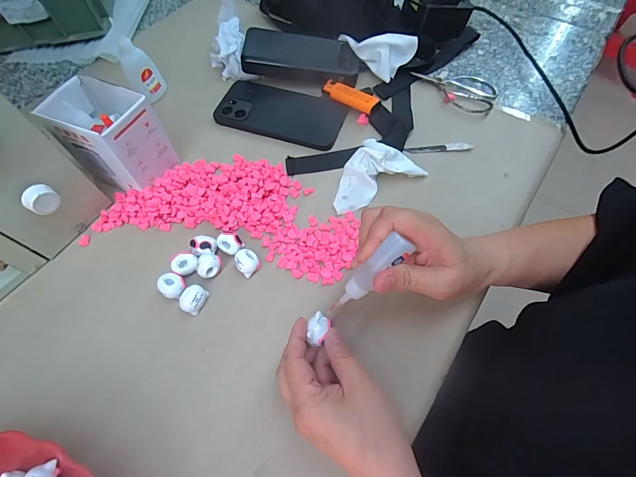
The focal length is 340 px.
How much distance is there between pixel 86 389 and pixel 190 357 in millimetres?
92

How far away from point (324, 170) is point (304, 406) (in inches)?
10.50

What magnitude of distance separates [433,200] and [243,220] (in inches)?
8.45

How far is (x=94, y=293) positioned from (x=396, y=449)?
12.45 inches

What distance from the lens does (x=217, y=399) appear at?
0.29 meters

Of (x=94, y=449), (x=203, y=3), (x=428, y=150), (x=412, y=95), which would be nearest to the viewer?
(x=94, y=449)

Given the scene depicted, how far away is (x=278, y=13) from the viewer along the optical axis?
1.828 ft

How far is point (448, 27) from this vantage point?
20.29 inches

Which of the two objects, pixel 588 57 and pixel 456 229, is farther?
pixel 588 57

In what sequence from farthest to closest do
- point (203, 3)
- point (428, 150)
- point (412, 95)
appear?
point (203, 3) → point (412, 95) → point (428, 150)

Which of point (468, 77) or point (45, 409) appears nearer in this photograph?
point (45, 409)

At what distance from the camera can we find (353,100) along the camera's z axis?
434 millimetres

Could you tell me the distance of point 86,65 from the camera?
0.51 metres

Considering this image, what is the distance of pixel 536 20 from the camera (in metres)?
0.54

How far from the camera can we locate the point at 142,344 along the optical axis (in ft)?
1.05

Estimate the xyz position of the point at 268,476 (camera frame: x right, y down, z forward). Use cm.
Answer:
(-3.9, 18.7, 26.8)

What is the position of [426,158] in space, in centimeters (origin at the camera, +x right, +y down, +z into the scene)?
(13.1, -9.7, 41.2)

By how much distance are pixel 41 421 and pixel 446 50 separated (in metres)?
0.64

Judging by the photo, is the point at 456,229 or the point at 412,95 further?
the point at 412,95

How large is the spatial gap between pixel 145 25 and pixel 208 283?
1.613ft

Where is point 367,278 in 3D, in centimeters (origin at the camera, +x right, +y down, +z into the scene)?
(3.8, 3.0, 25.8)

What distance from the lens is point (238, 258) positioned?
0.34 metres

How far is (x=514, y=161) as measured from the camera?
15.94 inches
